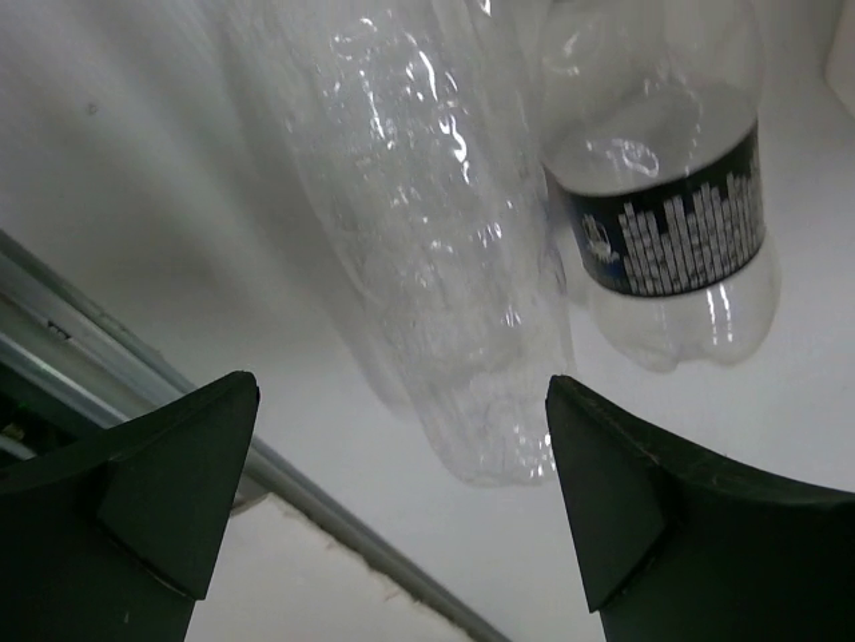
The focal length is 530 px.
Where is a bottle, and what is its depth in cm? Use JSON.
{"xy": [651, 87], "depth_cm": 12.8}
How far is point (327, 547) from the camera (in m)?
0.285
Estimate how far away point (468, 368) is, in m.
0.236
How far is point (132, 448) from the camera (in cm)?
9.0
